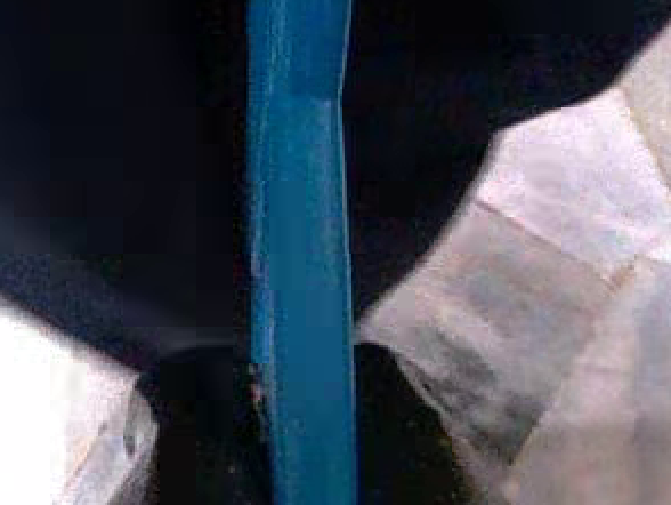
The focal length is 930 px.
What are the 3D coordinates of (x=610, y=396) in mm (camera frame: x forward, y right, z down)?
(719, 211, 112)

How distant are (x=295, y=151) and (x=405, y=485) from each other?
0.03 meters

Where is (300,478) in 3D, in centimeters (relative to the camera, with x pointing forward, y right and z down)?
(6.6, -0.3, 1.6)

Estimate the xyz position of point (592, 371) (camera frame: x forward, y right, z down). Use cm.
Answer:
(72.4, 19.8, 9.3)

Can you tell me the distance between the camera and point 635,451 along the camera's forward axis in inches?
27.89

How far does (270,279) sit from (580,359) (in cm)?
70.1

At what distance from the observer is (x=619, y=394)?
2.356 ft

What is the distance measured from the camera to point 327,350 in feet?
0.23

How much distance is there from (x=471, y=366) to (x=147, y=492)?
720 mm

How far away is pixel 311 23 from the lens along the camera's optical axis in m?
0.08

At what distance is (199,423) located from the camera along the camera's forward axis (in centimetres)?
7.2

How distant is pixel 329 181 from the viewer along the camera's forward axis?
8.0cm

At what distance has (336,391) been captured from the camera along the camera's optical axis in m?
0.07

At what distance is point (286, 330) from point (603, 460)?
27.12 inches

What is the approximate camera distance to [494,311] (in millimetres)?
780

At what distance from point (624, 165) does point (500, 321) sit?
167 millimetres

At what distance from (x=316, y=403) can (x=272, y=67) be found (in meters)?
0.03

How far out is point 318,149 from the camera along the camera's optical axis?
0.266 ft
